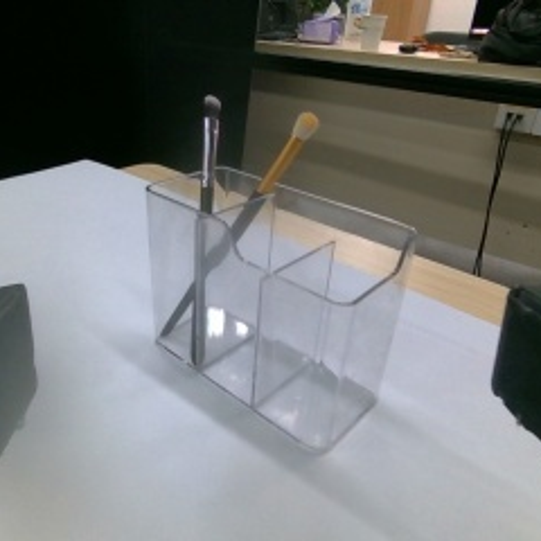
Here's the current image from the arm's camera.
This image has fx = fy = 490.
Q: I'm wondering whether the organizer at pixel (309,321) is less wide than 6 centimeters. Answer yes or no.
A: no
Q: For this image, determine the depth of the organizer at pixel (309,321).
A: 203 millimeters
